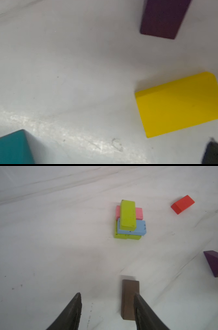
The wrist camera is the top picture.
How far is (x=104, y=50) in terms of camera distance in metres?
0.181

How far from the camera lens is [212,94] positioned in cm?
16.9

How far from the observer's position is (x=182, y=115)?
6.84 inches

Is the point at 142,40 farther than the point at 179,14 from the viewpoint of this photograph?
Yes

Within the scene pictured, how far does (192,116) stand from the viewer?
0.570 ft

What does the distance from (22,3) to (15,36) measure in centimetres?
2.8

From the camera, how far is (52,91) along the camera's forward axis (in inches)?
7.52

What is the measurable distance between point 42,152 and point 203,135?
134 mm

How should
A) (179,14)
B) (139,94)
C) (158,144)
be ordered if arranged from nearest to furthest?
(179,14) → (139,94) → (158,144)

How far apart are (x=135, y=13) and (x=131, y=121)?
0.083m

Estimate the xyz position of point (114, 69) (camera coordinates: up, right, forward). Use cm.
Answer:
(1.1, 0.4, 18.4)

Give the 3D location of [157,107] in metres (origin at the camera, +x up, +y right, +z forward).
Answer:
(-0.016, 0.035, 0.173)

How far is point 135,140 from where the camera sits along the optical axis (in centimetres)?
19.6

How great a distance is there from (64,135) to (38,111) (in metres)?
0.028

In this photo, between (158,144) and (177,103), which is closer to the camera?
(177,103)

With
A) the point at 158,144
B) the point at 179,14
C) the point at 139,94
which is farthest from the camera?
the point at 158,144

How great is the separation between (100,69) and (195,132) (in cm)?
8.9

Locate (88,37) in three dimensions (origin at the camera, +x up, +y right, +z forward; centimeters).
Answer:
(3.5, -1.8, 18.0)

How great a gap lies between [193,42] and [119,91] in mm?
71

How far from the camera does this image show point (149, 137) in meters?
0.195

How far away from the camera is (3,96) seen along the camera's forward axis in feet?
0.637

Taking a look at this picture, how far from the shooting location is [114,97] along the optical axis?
7.46 inches

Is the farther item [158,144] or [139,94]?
[158,144]
